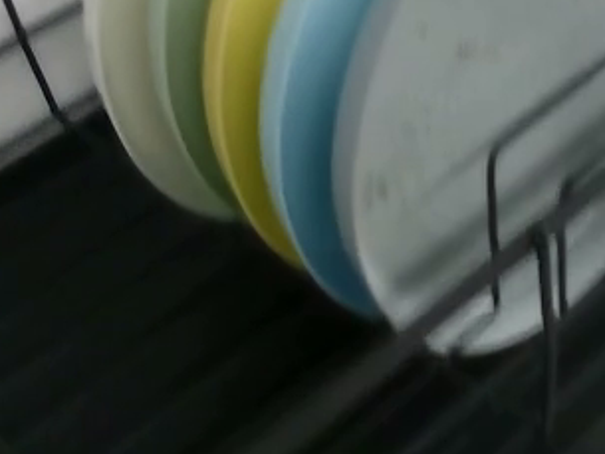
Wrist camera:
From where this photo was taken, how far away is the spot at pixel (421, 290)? 39.1 cm
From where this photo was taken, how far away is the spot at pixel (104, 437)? 44.5 cm
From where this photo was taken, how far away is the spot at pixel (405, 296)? 38.6 cm
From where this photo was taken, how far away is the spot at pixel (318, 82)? 34.9 cm
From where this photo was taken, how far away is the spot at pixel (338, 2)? 34.1 cm
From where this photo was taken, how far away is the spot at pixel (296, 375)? 45.4 cm
